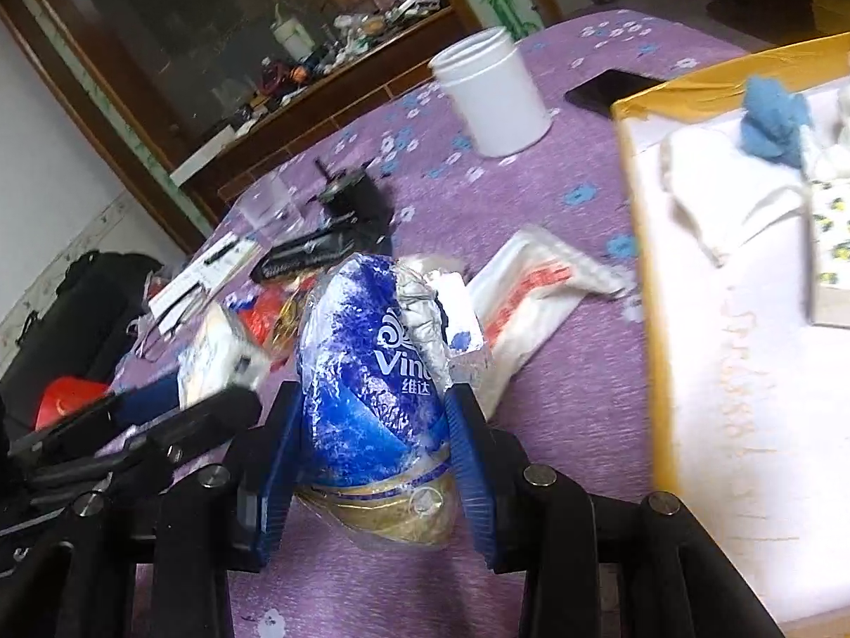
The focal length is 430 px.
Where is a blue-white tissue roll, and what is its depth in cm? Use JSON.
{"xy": [374, 421], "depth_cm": 10.0}
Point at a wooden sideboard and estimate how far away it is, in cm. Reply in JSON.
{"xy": [389, 69], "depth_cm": 121.4}
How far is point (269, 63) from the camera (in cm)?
141.2
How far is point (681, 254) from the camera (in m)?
0.184
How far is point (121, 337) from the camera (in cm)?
131.1
